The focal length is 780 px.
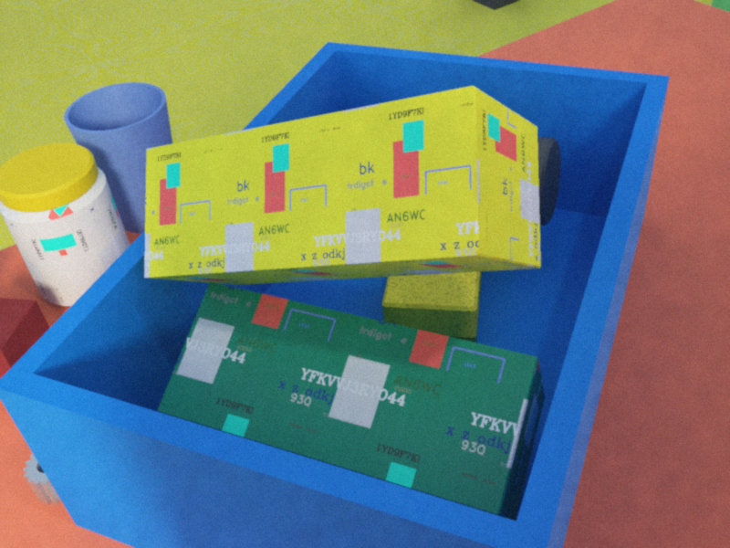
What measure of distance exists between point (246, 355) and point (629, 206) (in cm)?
22.4

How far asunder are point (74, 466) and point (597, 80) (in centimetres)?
41.4

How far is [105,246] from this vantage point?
56.8cm

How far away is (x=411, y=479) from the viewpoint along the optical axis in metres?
0.37

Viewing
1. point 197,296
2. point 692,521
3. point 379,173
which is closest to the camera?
point 379,173

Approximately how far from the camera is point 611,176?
588 mm

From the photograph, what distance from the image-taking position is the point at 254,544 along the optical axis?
0.37m

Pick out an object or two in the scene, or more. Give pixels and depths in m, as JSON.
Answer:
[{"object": "jar", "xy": [61, 218], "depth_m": 0.534}, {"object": "box", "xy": [362, 395], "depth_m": 0.390}, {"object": "cup", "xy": [122, 142], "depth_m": 0.587}]

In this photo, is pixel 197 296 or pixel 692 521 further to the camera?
pixel 197 296

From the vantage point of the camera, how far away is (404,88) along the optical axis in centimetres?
60.9

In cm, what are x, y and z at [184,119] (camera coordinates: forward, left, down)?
(204.7, 47.3, -40.6)

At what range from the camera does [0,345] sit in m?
0.50

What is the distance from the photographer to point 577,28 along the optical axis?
87.8cm

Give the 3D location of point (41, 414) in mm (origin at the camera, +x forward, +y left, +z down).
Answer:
(366, 152, 66)

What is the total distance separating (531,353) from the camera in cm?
51.1

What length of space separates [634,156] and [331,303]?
0.23 m

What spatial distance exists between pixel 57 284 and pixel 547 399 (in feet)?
1.16

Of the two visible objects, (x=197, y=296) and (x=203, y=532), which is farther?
(x=197, y=296)
